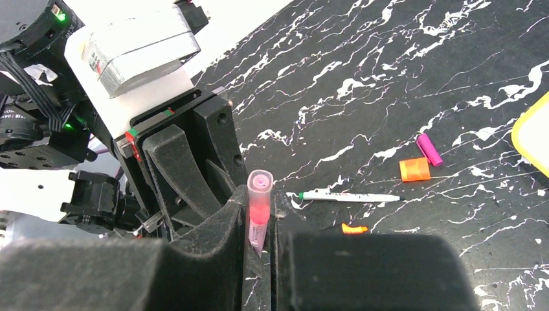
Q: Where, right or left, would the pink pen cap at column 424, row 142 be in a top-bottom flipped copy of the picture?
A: right
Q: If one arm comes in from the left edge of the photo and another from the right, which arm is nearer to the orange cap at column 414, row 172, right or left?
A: right
